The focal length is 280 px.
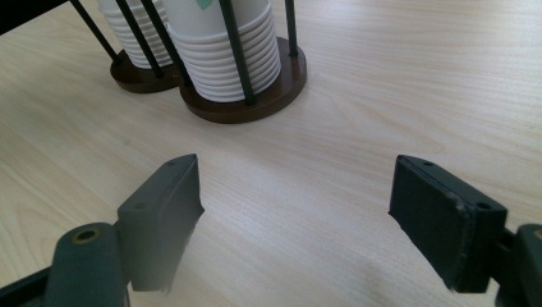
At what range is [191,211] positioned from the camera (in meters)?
0.088

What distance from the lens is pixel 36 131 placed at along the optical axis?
247 millimetres

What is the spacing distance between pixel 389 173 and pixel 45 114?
30.4 centimetres

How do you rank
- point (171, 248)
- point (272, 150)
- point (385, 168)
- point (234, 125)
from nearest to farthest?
1. point (171, 248)
2. point (385, 168)
3. point (272, 150)
4. point (234, 125)

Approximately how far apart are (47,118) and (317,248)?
0.271m

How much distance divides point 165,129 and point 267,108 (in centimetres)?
8.3

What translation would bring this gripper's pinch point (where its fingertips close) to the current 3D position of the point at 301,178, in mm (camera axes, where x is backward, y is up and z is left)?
(-57, -9, -10)

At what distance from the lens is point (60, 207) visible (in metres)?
0.187

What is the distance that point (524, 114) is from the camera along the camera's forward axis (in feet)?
0.556

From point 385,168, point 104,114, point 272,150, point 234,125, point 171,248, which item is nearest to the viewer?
point 171,248

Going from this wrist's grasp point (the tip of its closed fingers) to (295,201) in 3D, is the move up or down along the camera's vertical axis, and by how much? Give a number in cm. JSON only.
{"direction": "down", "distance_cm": 2.1}

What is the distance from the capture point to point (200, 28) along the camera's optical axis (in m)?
0.165

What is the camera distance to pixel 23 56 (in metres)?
0.351

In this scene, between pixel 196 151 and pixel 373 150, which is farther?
pixel 196 151

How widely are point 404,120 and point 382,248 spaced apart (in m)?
0.089

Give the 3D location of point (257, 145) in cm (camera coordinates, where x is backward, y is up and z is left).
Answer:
(-19.2, 0.5, 0.9)

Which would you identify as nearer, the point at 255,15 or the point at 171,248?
the point at 171,248

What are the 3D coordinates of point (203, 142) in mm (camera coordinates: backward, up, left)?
(-202, 8, 48)

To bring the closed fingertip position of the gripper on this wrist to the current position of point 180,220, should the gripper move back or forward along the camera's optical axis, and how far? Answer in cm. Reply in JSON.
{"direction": "back", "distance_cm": 3.4}

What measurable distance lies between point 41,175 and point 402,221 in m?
0.248

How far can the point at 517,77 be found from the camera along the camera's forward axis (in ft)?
0.621

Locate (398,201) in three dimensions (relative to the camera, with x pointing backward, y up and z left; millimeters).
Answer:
(-96, -17, -44)

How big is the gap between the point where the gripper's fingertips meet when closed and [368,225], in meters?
0.061

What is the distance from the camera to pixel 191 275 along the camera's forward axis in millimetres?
143

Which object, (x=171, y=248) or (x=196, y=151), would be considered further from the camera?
(x=196, y=151)

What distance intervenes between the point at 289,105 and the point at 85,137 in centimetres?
17.1

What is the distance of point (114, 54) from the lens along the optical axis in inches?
10.79
